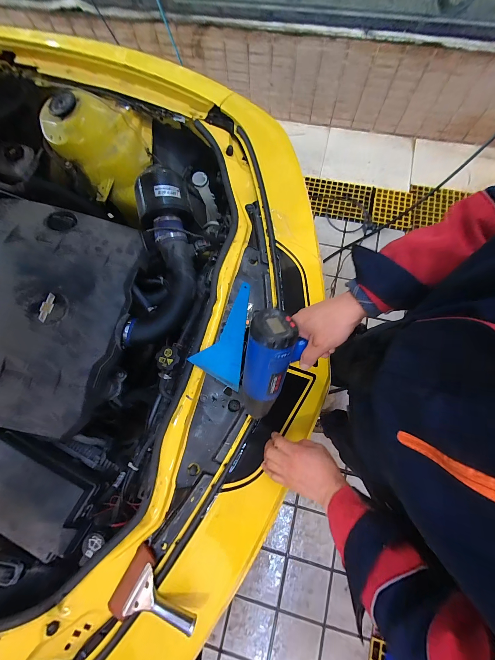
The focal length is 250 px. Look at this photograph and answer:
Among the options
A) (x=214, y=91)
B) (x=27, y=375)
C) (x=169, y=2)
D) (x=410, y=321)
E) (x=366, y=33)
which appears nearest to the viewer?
(x=410, y=321)

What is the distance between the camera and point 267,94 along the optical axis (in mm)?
1836

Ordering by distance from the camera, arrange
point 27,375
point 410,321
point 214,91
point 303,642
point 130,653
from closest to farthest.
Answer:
point 410,321 < point 27,375 < point 130,653 < point 214,91 < point 303,642

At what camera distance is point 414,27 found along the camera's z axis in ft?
4.24

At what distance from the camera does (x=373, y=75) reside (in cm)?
147.9

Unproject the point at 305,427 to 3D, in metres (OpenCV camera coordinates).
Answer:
(0.149, 0.253, 0.647)

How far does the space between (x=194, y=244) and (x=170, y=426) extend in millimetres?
506

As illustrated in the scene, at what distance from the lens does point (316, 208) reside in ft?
5.51

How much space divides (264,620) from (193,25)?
11.194ft

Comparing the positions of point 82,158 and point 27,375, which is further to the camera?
point 82,158

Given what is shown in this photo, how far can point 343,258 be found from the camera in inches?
59.84

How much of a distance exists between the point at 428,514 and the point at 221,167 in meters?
0.93

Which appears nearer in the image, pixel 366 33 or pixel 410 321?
pixel 410 321

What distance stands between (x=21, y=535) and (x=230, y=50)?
261.0cm

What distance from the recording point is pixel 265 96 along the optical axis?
6.090 feet

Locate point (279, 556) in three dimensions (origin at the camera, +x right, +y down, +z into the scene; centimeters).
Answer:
(15.5, 110.3, 121.8)

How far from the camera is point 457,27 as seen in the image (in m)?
1.25

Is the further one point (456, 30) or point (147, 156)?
point (456, 30)

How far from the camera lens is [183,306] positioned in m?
0.72

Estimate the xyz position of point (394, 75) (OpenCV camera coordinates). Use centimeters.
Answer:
(84.3, -146.3, 143.4)

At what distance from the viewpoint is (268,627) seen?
1166 mm

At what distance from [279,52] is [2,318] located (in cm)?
209.5

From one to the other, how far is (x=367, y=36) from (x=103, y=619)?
8.245 ft
